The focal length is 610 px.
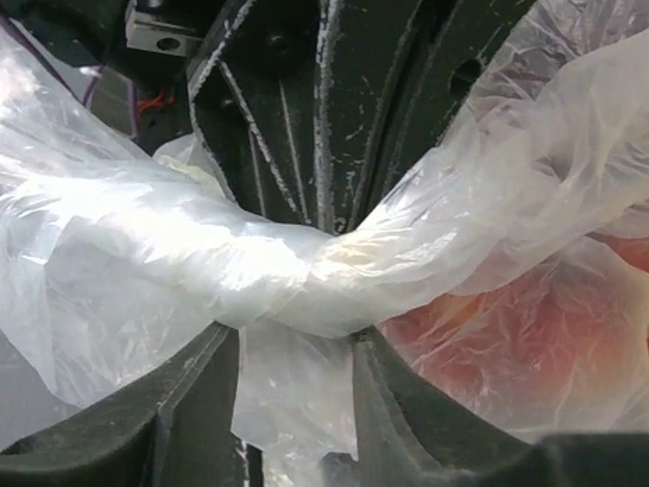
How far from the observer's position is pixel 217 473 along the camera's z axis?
0.120 meters

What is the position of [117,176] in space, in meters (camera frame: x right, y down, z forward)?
(-0.051, -0.016, 0.149)

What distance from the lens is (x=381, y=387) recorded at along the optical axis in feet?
0.322

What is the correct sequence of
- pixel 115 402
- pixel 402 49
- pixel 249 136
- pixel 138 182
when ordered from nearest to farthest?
1. pixel 115 402
2. pixel 402 49
3. pixel 138 182
4. pixel 249 136

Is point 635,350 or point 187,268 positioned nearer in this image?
point 187,268

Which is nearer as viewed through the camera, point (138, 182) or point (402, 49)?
point (402, 49)

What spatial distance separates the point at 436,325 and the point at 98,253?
10.4 centimetres

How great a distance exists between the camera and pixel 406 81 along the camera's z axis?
0.129m

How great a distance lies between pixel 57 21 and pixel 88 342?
0.857 feet

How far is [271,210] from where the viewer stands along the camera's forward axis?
161 mm

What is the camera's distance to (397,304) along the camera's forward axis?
0.424ft

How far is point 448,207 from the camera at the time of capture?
130 millimetres

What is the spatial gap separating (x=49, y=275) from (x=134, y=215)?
33mm

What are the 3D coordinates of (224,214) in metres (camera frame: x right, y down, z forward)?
(-0.023, -0.007, 0.138)

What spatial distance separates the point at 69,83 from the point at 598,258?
471mm

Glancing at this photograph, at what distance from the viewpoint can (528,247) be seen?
145 millimetres

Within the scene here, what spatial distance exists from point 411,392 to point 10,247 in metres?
0.114

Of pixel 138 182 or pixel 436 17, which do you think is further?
pixel 138 182

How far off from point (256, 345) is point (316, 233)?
3.3 cm

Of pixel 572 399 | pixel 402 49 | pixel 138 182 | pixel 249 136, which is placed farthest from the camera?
pixel 572 399

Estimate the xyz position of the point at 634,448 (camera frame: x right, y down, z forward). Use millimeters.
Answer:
(17, 11, 33)

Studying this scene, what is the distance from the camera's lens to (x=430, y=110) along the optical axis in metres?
0.133

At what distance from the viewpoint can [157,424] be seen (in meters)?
0.082
